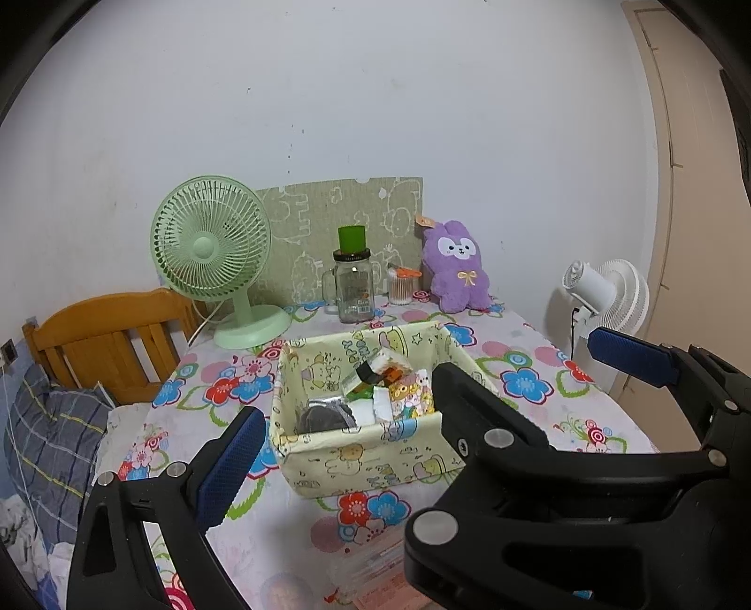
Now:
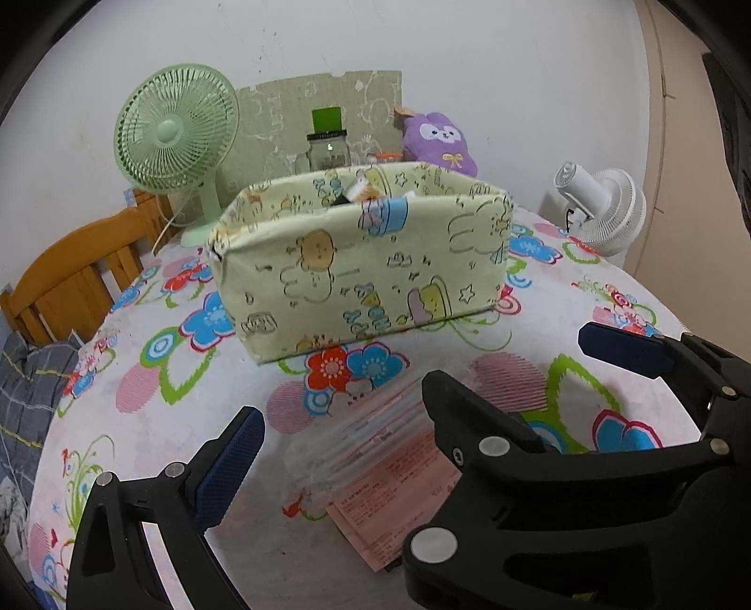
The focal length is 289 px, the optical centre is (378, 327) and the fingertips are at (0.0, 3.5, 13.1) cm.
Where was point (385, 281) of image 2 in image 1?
[397, 461]
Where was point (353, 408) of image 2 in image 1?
[372, 543]
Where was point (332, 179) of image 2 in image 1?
[358, 340]
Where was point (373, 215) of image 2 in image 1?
[391, 432]
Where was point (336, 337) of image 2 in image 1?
[360, 489]
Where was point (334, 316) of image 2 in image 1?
[360, 480]
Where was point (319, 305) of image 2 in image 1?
[351, 476]
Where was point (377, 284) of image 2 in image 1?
[392, 463]
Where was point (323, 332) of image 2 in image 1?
[352, 488]
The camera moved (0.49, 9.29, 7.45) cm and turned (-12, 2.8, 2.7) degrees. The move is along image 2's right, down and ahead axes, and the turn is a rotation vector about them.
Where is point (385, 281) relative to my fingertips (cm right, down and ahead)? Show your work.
In image 1: (397, 461)
Lens distortion: too large to triangulate
Depth ≈ 17.7 cm
Right of the camera = (x - centre x) * depth / focal length = (385 - 378) * 17.7 / 289 = 0.4 cm
Down from the camera = (y - centre y) * depth / focal length = (281 - 327) * 17.7 / 289 = -2.8 cm
Offset = (right, down, depth) - fingertips = (0.4, -2.8, 17.7) - (0.0, 3.5, 13.1) = (0.4, -6.3, 4.6) cm
Between the fingers? no
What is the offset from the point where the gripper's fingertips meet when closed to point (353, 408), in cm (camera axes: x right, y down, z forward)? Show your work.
In image 1: (372, 543)
Lens distortion: too large to triangulate
Depth ≈ 15.6 cm
Right of the camera = (x - centre x) * depth / focal length = (353 - 378) * 15.6 / 289 = -1.3 cm
Down from the camera = (y - centre y) * depth / focal length = (408 - 327) * 15.6 / 289 = 4.4 cm
Offset = (right, down, depth) - fingertips = (-1.3, 4.4, 15.6) - (0.0, 3.5, 13.1) = (-1.3, 0.9, 2.5) cm
Between the fingers? no
